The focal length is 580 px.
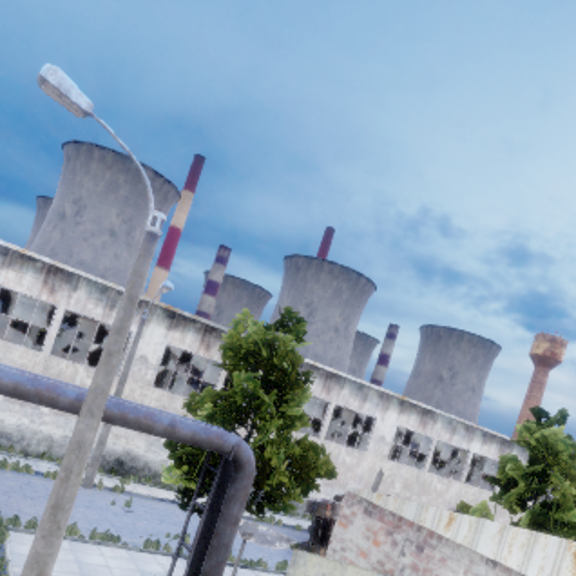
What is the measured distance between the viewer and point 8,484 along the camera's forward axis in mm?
23026

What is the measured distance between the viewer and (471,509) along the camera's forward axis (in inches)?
936

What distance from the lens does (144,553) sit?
63.7 feet

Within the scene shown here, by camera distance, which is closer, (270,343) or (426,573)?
(426,573)

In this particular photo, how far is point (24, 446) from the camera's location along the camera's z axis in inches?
1158

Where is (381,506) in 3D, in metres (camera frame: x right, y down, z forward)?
(2.05, 4.85, 12.00)

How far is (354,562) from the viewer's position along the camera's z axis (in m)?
12.3

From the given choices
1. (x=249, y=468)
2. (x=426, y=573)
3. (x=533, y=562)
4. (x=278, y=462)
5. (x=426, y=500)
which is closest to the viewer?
(x=533, y=562)

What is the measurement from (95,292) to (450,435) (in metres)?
27.8

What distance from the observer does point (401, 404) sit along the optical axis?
4095cm

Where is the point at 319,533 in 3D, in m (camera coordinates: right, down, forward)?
(1.54, 11.95, 26.18)

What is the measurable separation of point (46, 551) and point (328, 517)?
19311mm

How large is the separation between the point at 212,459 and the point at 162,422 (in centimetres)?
316

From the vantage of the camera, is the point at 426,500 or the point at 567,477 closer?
the point at 567,477

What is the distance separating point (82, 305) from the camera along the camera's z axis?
31.3 metres

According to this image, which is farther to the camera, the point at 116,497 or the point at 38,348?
the point at 38,348

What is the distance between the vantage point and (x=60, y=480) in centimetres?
940

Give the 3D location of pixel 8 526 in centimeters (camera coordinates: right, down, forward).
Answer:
(-896, 774, 1763)

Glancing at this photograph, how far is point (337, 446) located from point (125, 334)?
30645 millimetres

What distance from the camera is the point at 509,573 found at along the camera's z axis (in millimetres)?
9102

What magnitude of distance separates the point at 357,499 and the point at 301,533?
20.6m

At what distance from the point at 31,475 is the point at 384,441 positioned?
23814mm

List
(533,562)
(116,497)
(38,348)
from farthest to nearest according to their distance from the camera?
(38,348) → (116,497) → (533,562)
